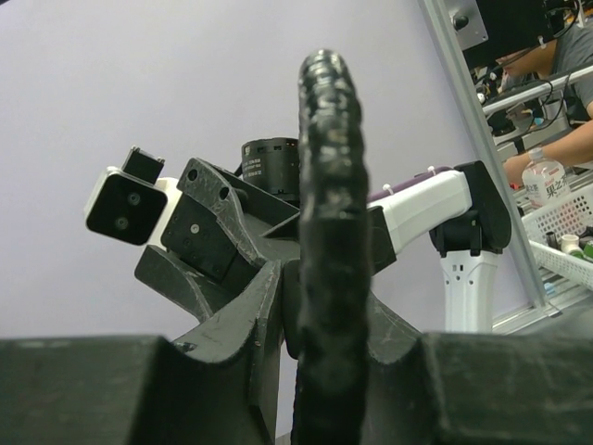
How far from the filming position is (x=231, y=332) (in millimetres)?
84

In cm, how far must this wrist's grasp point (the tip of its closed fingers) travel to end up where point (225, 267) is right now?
11.0

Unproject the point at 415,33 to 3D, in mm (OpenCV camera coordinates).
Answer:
(206, -325, 679)

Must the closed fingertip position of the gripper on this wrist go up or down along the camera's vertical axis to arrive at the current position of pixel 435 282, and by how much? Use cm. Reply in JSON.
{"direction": "down", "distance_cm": 10.0}

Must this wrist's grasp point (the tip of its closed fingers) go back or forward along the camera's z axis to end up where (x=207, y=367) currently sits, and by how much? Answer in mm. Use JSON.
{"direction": "back", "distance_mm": 101}

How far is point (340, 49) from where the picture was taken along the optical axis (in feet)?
2.24

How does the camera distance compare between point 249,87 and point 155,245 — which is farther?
point 249,87

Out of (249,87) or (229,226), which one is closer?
(229,226)

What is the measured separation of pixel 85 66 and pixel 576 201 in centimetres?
108.2

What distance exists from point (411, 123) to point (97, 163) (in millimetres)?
564

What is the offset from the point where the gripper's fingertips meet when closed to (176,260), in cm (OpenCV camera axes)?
(-7.6, 0.4, 9.6)

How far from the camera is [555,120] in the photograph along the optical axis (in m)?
0.82

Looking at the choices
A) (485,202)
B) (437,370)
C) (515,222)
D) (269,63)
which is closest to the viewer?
(437,370)

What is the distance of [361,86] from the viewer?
27.50 inches

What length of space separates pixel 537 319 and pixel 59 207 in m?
0.93

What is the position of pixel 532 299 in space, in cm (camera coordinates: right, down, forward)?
(48.3, 15.9, 79.2)

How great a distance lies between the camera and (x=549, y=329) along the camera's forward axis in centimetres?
72.9

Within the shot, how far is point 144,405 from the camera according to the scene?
37 millimetres

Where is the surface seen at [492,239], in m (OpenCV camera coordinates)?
(0.251, 0.022, 0.499)

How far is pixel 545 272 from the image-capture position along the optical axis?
869mm

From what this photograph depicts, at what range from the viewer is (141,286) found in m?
0.78

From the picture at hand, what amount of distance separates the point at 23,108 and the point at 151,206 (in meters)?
0.59

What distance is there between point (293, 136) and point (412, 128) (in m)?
0.22

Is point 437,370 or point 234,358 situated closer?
point 437,370

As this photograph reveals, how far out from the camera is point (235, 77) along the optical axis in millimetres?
692

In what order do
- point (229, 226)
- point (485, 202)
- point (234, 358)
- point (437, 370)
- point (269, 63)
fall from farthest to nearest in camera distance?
point (269, 63) > point (485, 202) > point (229, 226) > point (234, 358) > point (437, 370)

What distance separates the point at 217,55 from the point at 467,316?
56.6cm
